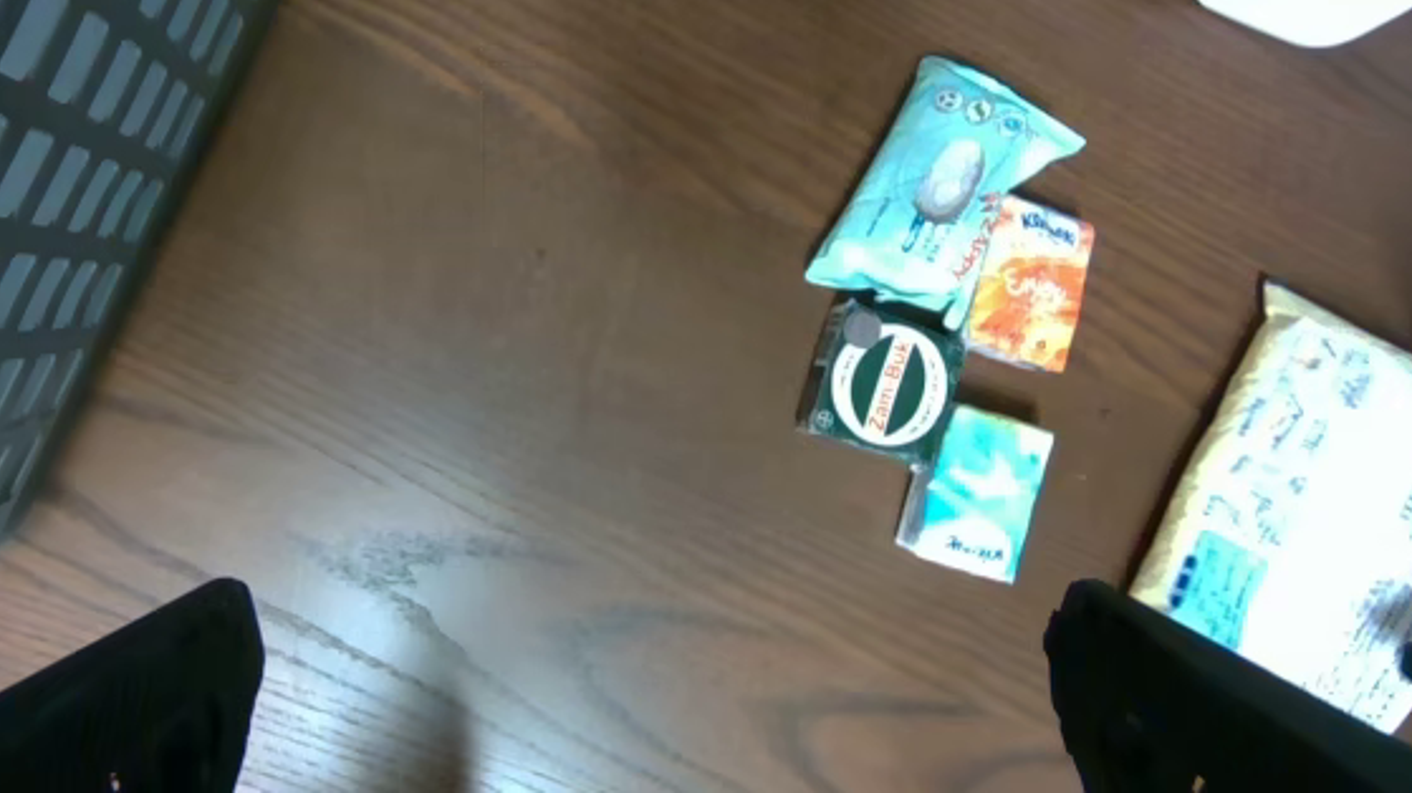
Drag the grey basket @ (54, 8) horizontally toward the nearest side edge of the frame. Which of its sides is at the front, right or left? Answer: left
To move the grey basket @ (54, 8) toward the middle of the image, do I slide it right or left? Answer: right
